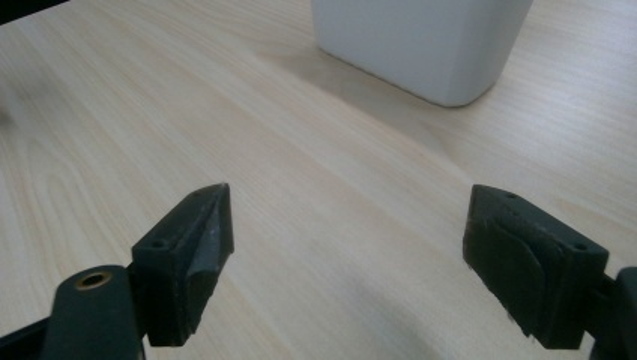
* **farther item, point (395,77) vs point (326,335):** point (395,77)
* **further back: the holder at (425,41) or point (365,42):** point (365,42)
* **nearer item, point (253,249) vs point (125,174):** point (253,249)
* **viewer distance to point (606,243) (cm):** 15.5
* **point (163,245) distance from lens (cm):** 6.6
* **spatial distance point (395,77) to the holder at (425,41) (cm):** 3.8
